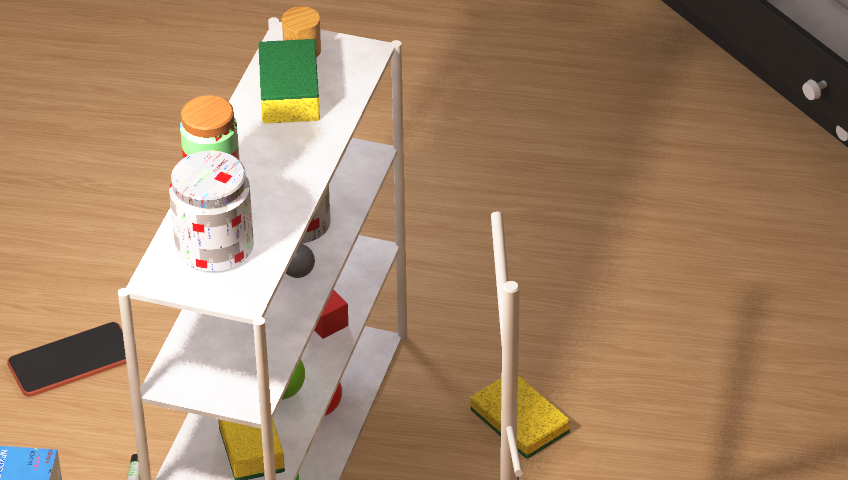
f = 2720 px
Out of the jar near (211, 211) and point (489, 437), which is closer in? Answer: The jar near (211, 211).
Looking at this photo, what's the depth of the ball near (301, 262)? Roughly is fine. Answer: 3.1 m.
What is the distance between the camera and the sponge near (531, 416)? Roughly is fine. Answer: 3.4 m.
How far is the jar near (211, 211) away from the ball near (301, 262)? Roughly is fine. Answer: 0.3 m.
